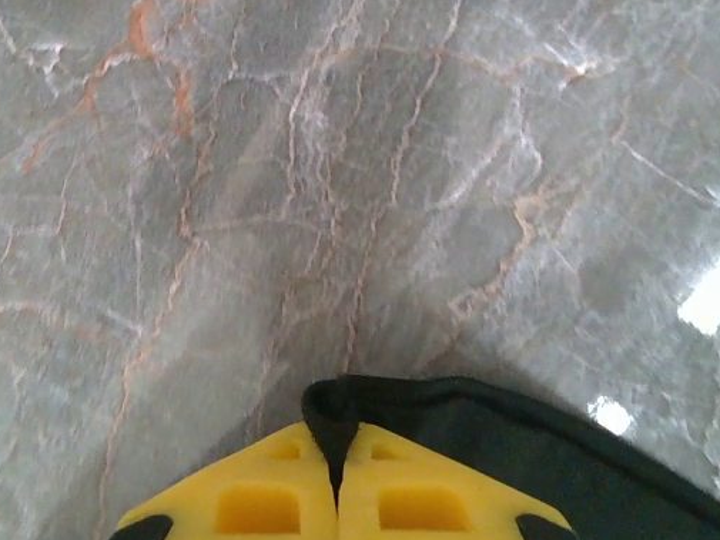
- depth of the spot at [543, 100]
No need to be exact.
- 0.10 m.
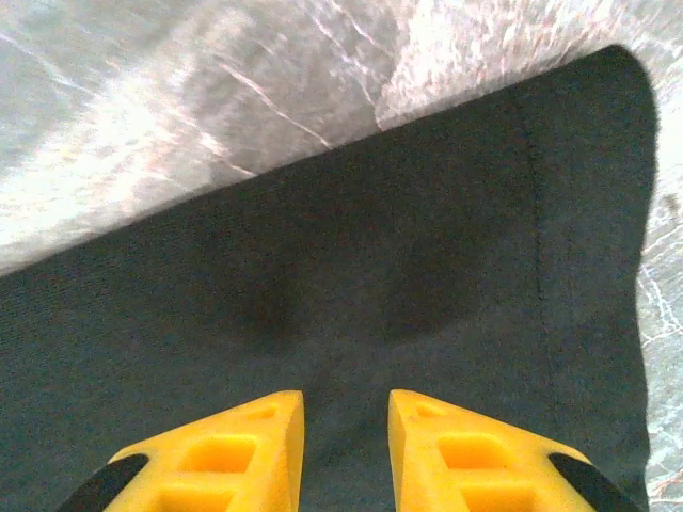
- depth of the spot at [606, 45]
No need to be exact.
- 0.08 m.
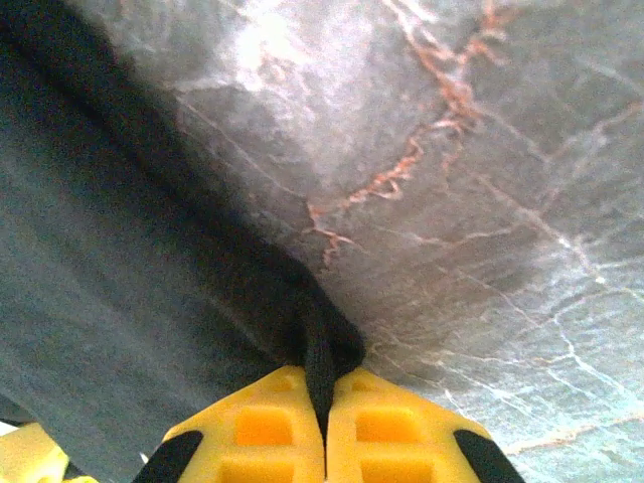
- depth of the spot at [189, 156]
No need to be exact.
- 0.07 m.
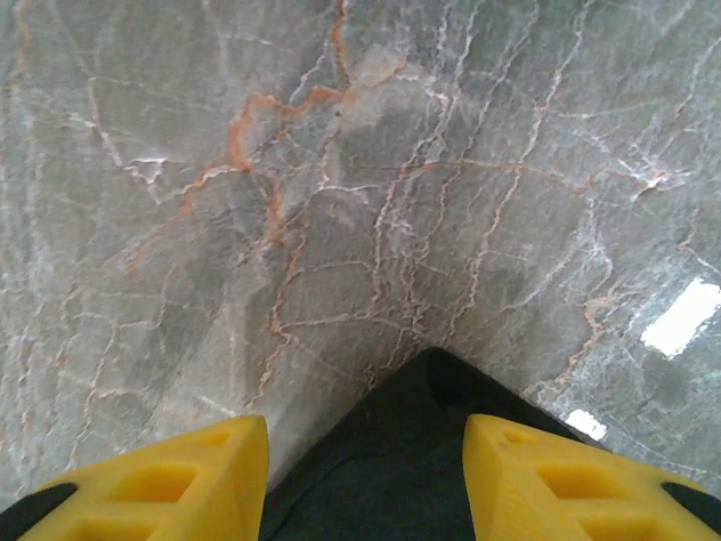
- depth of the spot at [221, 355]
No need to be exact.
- 0.10 m.
